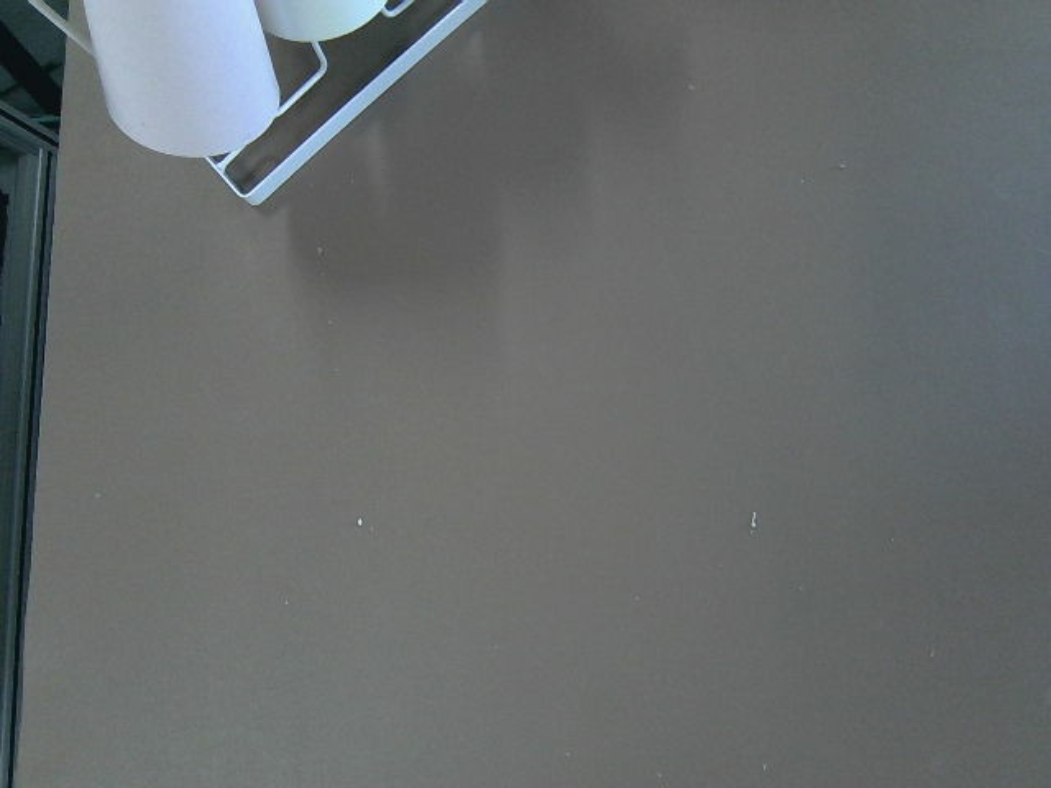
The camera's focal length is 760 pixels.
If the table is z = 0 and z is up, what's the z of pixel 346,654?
0.000 m.
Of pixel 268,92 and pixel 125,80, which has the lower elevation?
Pixel 268,92.
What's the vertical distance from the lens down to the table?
0.405 m.
